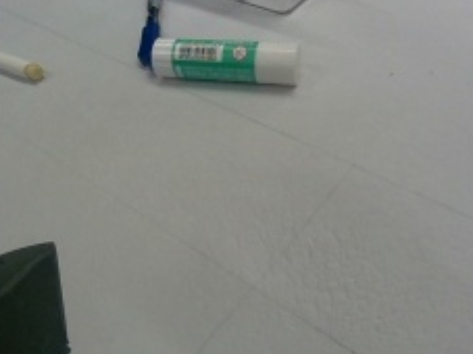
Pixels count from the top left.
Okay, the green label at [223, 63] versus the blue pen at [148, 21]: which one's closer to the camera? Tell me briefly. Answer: Looks like the green label.
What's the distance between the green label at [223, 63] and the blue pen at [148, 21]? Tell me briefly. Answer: About 98 mm apart.
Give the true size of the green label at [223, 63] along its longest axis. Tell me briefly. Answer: 54 mm.
